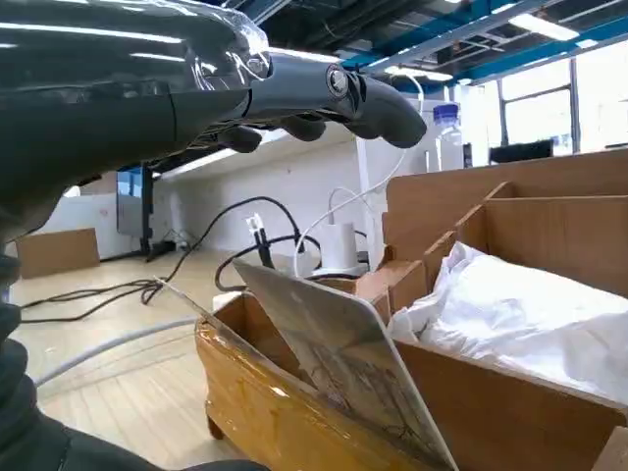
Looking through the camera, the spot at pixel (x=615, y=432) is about 3.4 in away.
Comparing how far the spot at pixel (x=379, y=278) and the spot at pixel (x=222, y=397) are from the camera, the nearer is the spot at pixel (x=222, y=397).
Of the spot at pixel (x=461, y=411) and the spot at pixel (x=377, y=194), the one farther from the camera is the spot at pixel (x=377, y=194).
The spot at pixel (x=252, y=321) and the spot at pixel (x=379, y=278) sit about 3.8 in from each other.
